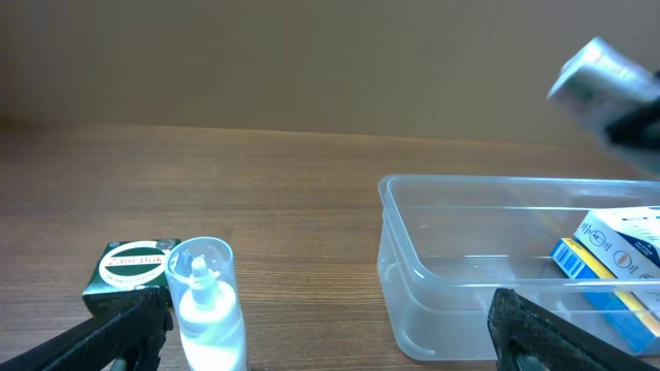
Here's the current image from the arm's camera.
Prompt: The spot at (x=326, y=187) or the spot at (x=252, y=250): which one is farther away from the camera? Use a full sentence.
Response: Of the spot at (x=326, y=187) and the spot at (x=252, y=250), the camera is farther from the spot at (x=326, y=187).

Prompt: Range to the blue-and-yellow box seen at (x=586, y=265)? No need to be exact. Use a full sentence.
Response: From where the picture was taken, the blue-and-yellow box seen at (x=586, y=265) is about 32 cm away.

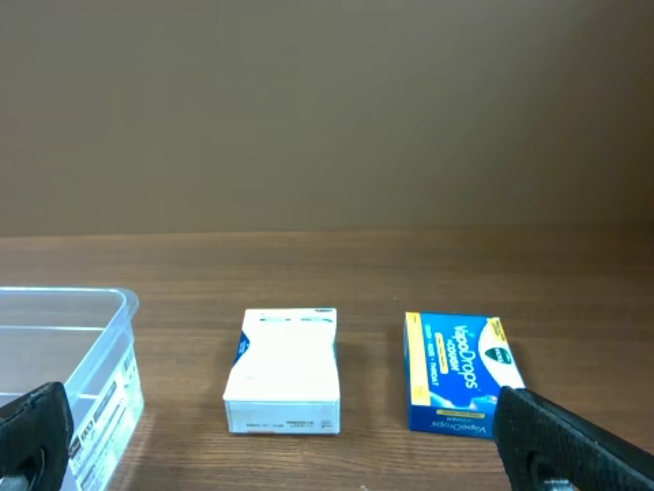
Prompt: Range to the blue-yellow box seen at (x=459, y=371)? No need to be exact. Use a full sentence.
Response: From where the picture was taken, the blue-yellow box seen at (x=459, y=371) is about 33 cm away.

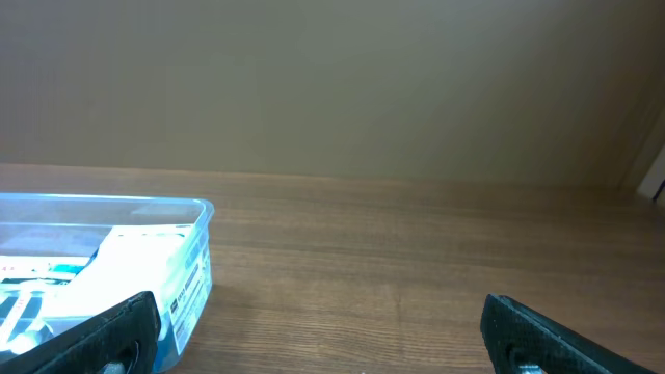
Prompt: Range to the plain beige wall seen at (x=333, y=84)? No need to be exact. Use a full sentence.
Response: From where the picture was taken, the plain beige wall seen at (x=333, y=84) is about 56 cm away.

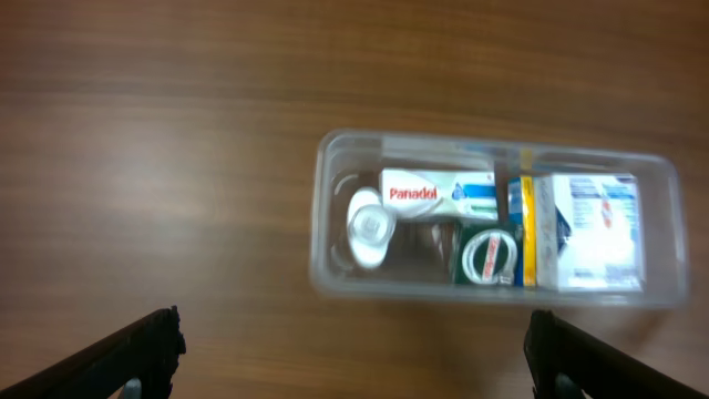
Prompt: Range to the container seen at (x=321, y=211)? No need to be exact. Use a full sentence.
Response: From where the picture was taken, the container seen at (x=321, y=211) is about 38 cm away.

